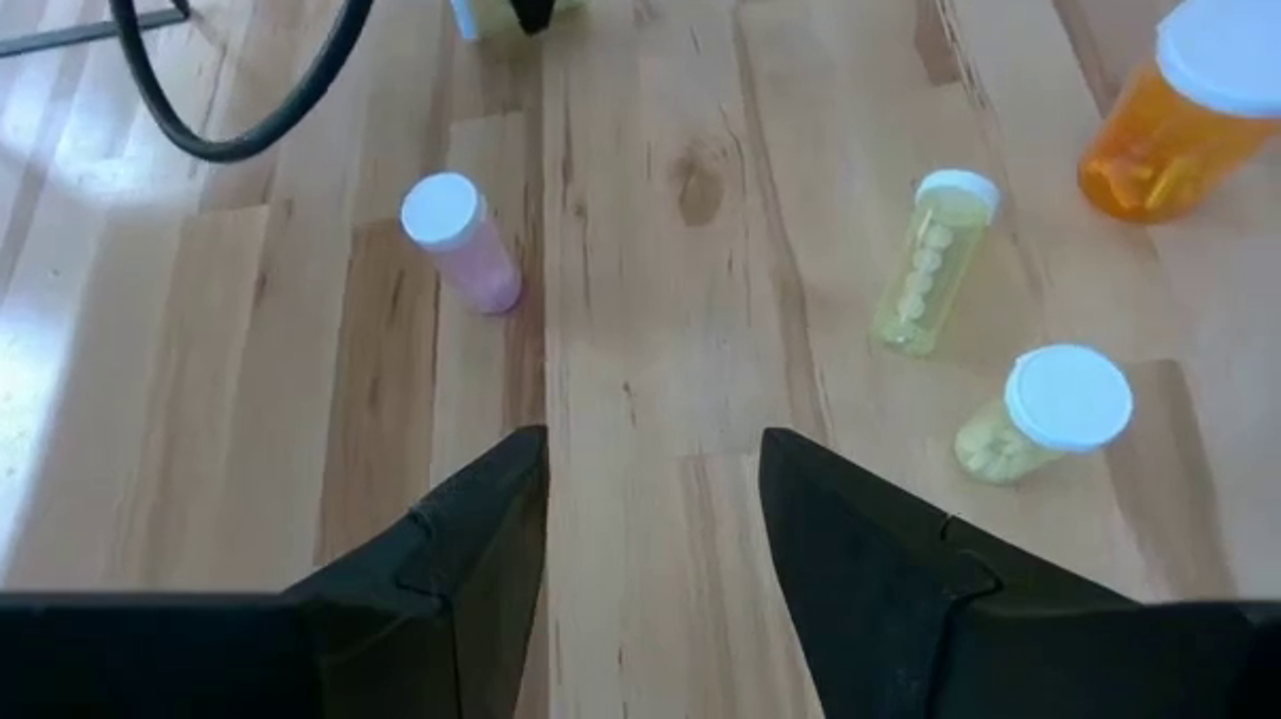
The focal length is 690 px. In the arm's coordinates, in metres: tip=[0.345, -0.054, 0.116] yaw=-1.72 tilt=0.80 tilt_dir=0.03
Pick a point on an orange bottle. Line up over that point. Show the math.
Orange bottle: at (1192, 120)
Where the gripper would land: (709, 565)
Gap right in the picture ≈ 0.149 m
Gap up in the picture ≈ 0.113 m
Picture right, in the arm's axes = (cos(yaw), sin(yaw)) = (cos(-1.72), sin(-1.72)) = (-0.149, -0.989)
Picture up, in the arm's axes = (-sin(yaw), cos(yaw)) = (0.989, -0.149)
Move = gap right · picture right + gap up · picture up = 0.149 · (-0.149, -0.989) + 0.113 · (0.989, -0.149) = (0.090, -0.164) m
New position = tip + move = (0.345, -0.054) + (0.090, -0.164) = (0.435, -0.218) m
Distance to move = √(0.090² + (-0.164)²) = 0.187 m
Already lined up (within 0.02 m)? 0.187 ≥ 0.02, so no
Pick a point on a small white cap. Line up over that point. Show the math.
Small white cap: at (1071, 398)
Where the gripper would land: (709, 565)
Gap right in the picture ≈ 0.092 m
Gap up in the picture ≈ 0.029 m
Picture right, in the arm's axes = (cos(yaw), sin(yaw)) = (cos(-1.72), sin(-1.72)) = (-0.149, -0.989)
Picture up, in the arm's axes = (-sin(yaw), cos(yaw)) = (0.989, -0.149)
Move = gap right · picture right + gap up · picture up = 0.092 · (-0.149, -0.989) + 0.029 · (0.989, -0.149) = (0.015, -0.095) m
New position = tip + move = (0.345, -0.054) + (0.015, -0.095) = (0.360, -0.149) m
Distance to move = √(0.015² + (-0.095)²) = 0.096 m
Already lined up (within 0.02 m)? 0.096 ≥ 0.02, so no
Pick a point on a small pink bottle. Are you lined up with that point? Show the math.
Small pink bottle: at (445, 215)
Where the gripper would land: (709, 565)
Gap right in the picture ≈ -0.074 m
Gap up in the picture ≈ 0.101 m
Picture right, in the arm's axes = (cos(yaw), sin(yaw)) = (cos(-1.72), sin(-1.72)) = (-0.149, -0.989)
Picture up, in the arm's axes = (-sin(yaw), cos(yaw)) = (0.989, -0.149)
Move = gap right · picture right + gap up · picture up = -0.074 · (-0.149, -0.989) + 0.101 · (0.989, -0.149) = (0.111, 0.058) m
New position = tip + move = (0.345, -0.054) + (0.111, 0.058) = (0.456, 0.004) m
Distance to move = √(0.111² + 0.058²) = 0.125 m
Lined up (within 0.02 m)? 0.125 ≥ 0.02, so no
